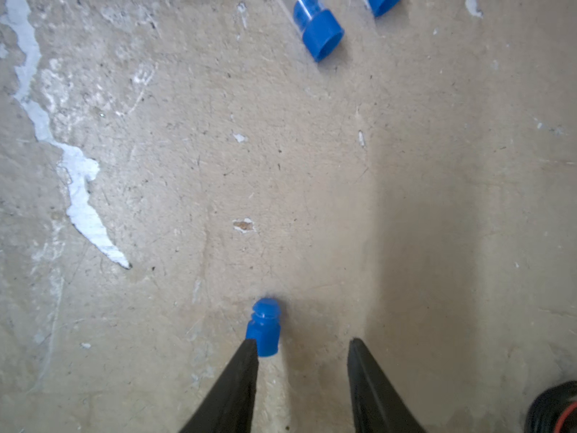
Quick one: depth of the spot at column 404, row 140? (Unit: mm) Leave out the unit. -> 124
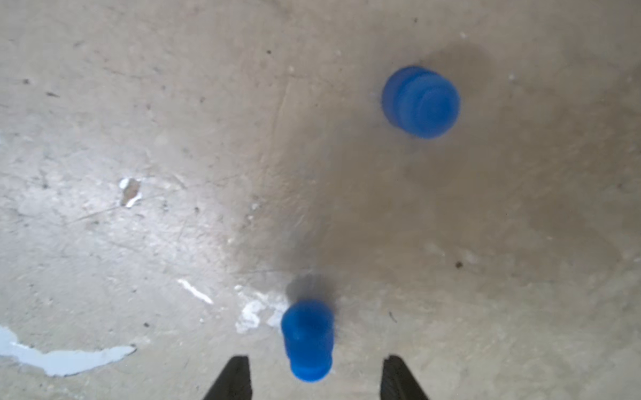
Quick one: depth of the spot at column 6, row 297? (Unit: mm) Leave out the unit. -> 115
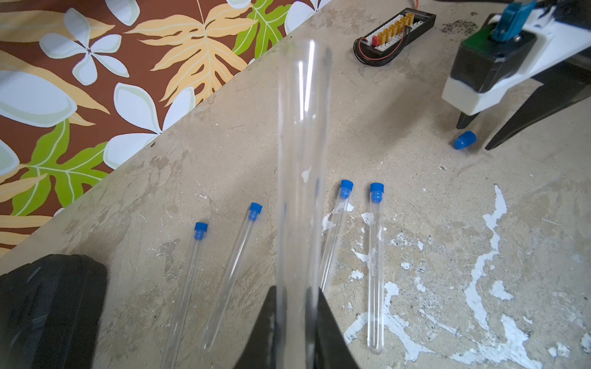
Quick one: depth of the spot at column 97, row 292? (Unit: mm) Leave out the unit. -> 271
